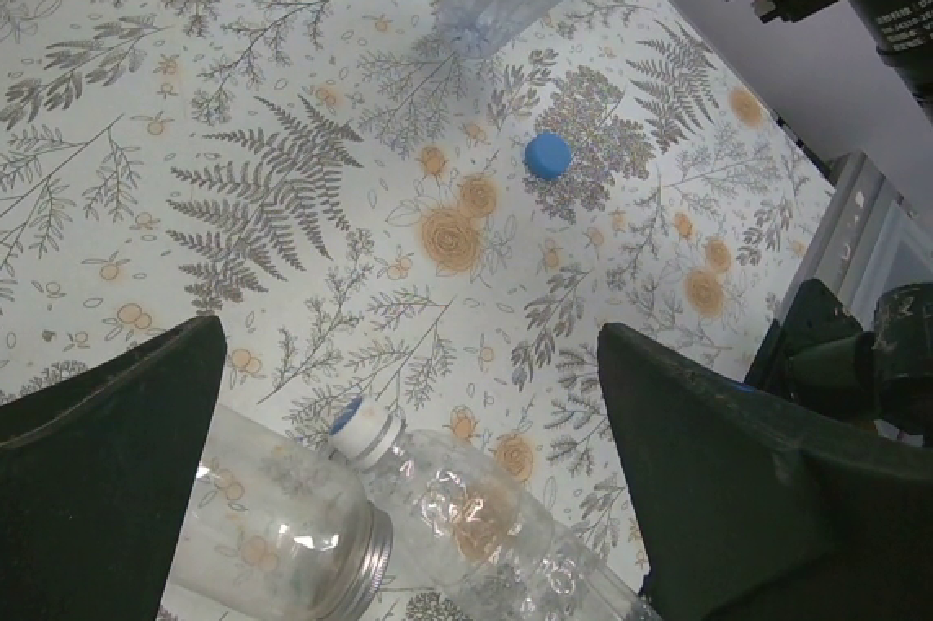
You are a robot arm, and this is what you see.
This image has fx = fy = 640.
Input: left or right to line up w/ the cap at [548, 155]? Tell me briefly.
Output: I'd say right.
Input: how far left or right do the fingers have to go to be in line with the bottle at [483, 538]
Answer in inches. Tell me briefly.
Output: I'd say 1.6 inches right.
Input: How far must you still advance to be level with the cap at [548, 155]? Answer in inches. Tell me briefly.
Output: 10.6 inches along the approach axis.
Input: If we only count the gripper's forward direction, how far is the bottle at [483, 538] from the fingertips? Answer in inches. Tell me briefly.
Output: Estimated 1.0 inches.
